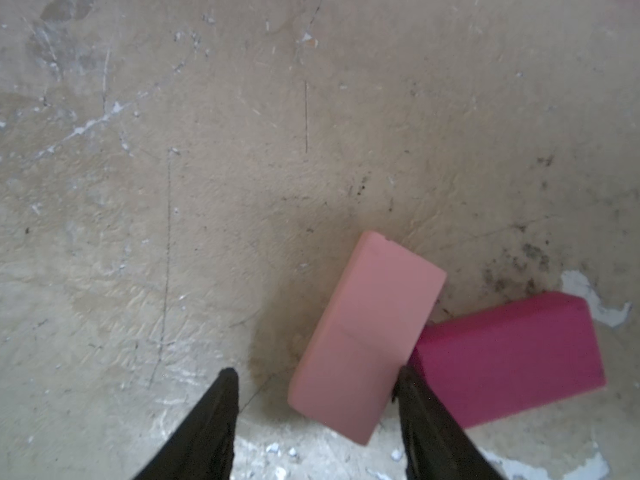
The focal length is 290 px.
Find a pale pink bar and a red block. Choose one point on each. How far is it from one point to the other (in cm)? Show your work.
Pale pink bar: pixel (366, 334), depth ≈ 9.5 cm
Red block: pixel (512, 357), depth ≈ 9.6 cm
Gap in the image plane ≈ 4.9 cm
Depth gap = 9.6 - 9.5 = 0.1 cm
Straight-line distance = sqrt(gap in the image plane^2 + depth gap^2) = sqrt(4.9^2 + 0.1^2) = 4.9 cm
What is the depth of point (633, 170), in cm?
11.5
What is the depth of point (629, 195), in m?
0.115
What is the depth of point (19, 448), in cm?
10.4
